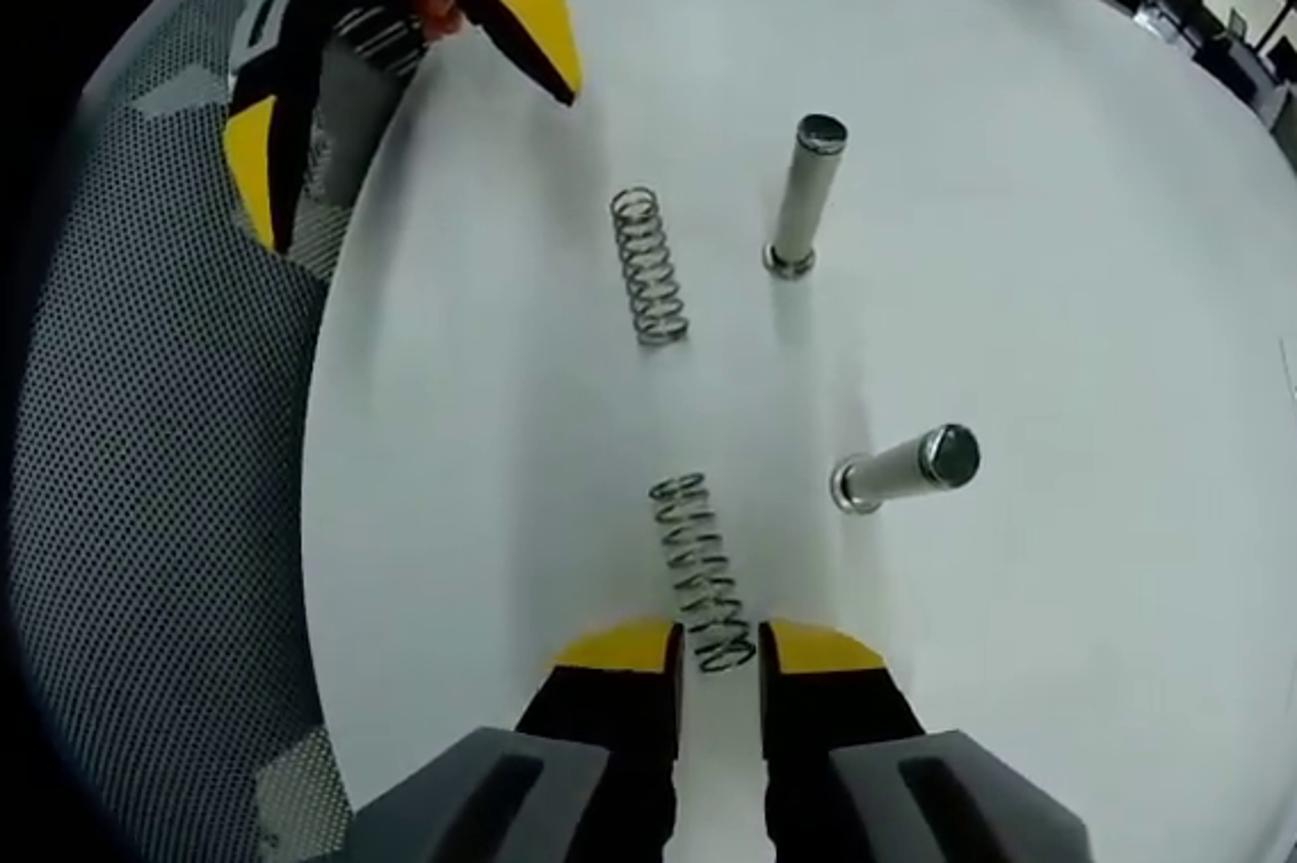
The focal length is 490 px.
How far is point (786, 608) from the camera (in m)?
0.125
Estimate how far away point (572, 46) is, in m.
0.100
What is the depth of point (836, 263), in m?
0.151
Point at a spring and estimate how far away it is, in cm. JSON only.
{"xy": [718, 633], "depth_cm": 12.2}
